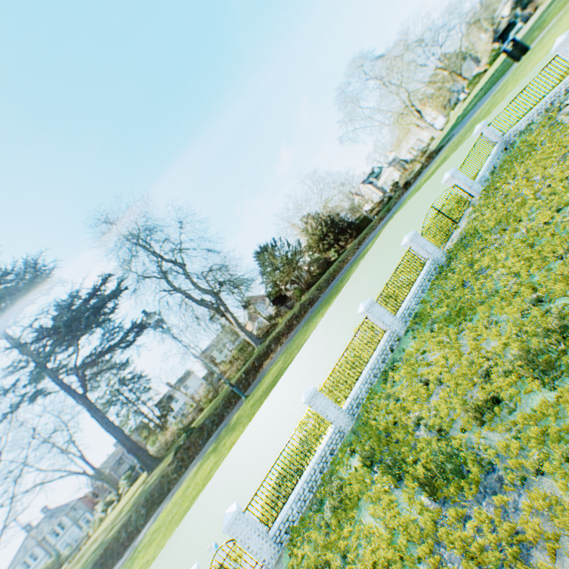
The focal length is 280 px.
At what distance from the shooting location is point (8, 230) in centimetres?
5009

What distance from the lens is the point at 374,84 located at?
173 feet

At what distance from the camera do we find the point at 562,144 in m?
12.7

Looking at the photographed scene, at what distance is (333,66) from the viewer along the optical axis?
5212 centimetres

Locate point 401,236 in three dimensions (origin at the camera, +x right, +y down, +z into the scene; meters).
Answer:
(14.14, -5.75, 34.41)

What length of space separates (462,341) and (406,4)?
198ft

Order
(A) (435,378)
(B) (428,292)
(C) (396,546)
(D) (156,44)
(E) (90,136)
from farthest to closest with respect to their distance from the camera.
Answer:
1. (E) (90,136)
2. (D) (156,44)
3. (B) (428,292)
4. (A) (435,378)
5. (C) (396,546)

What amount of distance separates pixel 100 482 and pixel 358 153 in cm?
8254

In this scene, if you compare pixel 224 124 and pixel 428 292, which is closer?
pixel 428 292

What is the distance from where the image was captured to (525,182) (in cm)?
1302

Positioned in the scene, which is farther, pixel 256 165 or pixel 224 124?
pixel 256 165

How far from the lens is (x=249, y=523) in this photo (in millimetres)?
11109

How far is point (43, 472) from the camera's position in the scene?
51000mm

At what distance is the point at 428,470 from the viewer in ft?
23.1

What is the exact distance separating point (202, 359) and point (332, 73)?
212 ft

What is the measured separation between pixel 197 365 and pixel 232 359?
313 inches

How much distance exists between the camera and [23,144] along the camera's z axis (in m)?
48.0

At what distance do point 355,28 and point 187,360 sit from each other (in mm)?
71903

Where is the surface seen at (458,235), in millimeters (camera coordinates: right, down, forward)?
(10367, -2943, 16969)

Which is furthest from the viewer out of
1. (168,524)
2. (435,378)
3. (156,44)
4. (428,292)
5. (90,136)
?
(168,524)

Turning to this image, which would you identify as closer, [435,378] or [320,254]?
[435,378]

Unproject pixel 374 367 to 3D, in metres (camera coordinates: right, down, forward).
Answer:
(4.38, 4.04, 13.82)

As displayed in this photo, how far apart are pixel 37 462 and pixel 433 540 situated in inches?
2780
